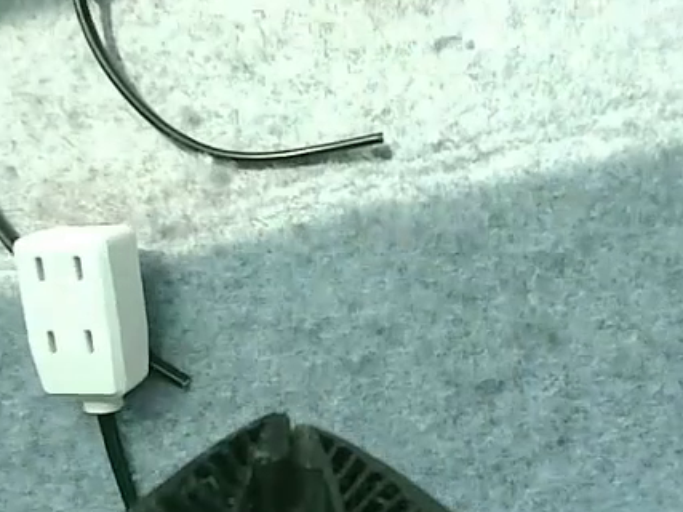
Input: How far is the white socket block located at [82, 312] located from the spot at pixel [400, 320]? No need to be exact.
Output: 10 cm
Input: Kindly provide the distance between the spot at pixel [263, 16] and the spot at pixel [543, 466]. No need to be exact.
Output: 17 cm
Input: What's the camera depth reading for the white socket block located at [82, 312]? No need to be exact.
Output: 22 cm
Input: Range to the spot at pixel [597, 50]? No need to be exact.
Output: 23 cm
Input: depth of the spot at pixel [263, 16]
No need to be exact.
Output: 24 cm
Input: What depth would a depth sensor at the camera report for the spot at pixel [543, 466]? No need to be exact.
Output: 22 cm
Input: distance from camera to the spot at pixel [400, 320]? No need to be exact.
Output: 22 cm
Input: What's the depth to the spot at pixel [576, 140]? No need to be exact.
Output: 23 cm
